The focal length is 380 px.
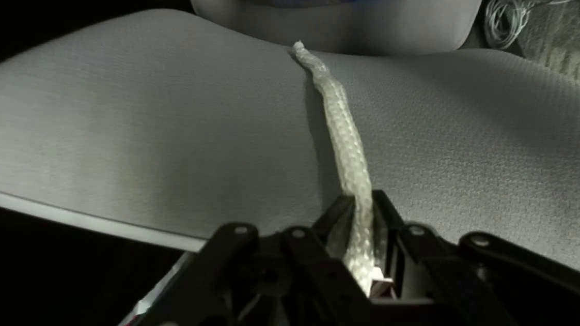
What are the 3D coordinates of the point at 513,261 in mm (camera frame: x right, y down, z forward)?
(64, 28, 109)

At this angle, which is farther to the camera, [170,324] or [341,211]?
[341,211]

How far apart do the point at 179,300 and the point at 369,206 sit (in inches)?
3.53

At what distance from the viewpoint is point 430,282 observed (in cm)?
9.7

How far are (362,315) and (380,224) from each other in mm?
70

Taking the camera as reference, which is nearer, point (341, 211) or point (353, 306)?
point (353, 306)

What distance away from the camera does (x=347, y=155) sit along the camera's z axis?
0.170m

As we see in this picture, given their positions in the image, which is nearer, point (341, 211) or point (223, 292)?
point (223, 292)

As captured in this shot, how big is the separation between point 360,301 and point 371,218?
0.073 metres

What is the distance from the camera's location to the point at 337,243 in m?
0.121

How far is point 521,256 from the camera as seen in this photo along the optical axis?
0.111 metres

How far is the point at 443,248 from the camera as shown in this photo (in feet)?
0.385

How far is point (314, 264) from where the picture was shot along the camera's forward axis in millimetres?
102

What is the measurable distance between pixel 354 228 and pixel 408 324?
0.067 m

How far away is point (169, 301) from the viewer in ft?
0.302

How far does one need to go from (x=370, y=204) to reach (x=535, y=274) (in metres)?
0.066

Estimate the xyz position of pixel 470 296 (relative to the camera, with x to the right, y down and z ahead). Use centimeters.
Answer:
(4.2, 3.1, 8.8)

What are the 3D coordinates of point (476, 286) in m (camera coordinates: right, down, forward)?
(0.045, 0.030, 0.092)

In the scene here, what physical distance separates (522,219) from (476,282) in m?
0.101

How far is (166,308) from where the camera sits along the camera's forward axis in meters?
0.090

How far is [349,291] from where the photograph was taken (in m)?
0.090
